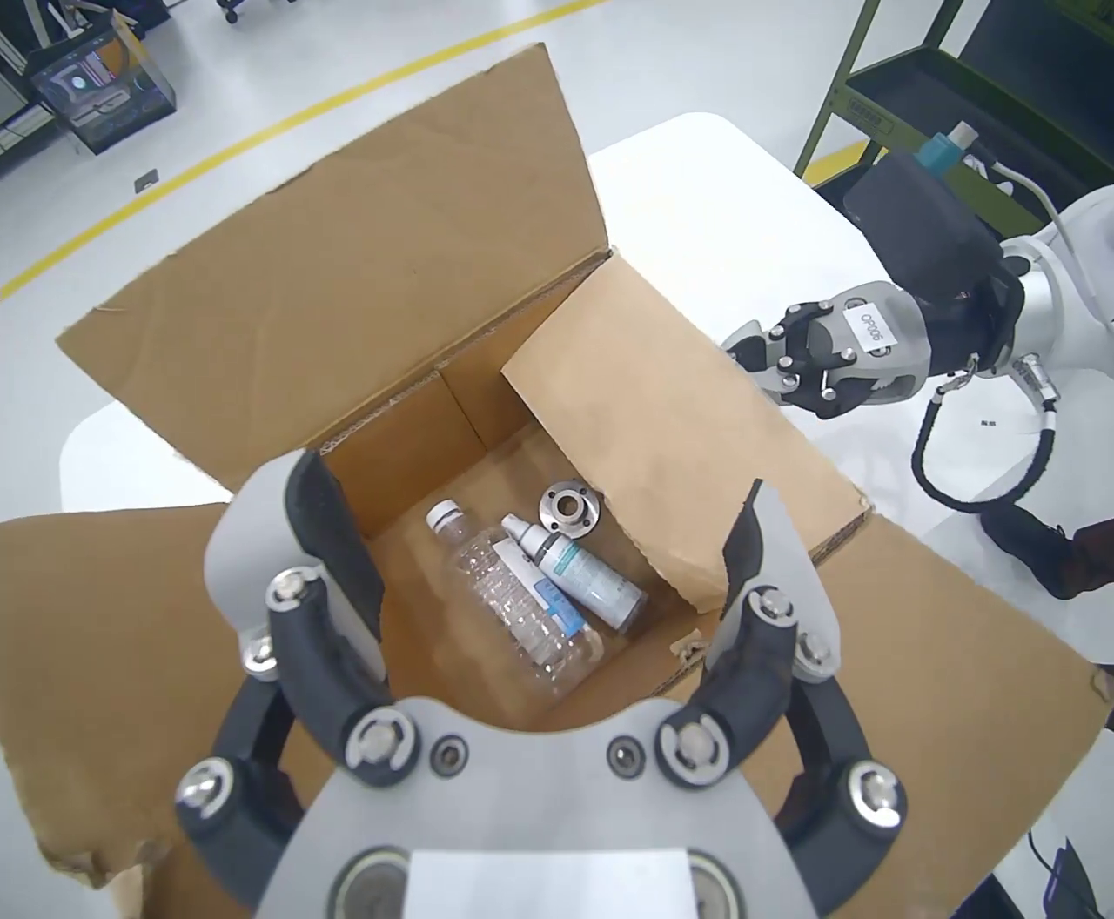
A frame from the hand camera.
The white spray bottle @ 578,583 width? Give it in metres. The white spray bottle @ 578,583: about 0.036 metres.
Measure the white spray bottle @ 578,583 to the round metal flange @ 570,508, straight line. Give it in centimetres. It comes to 6.8 centimetres.
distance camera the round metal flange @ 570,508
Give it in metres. 0.367 metres.
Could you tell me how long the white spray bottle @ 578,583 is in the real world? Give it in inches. That's around 5.2 inches.
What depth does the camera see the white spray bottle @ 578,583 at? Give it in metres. Its depth is about 0.328 metres.
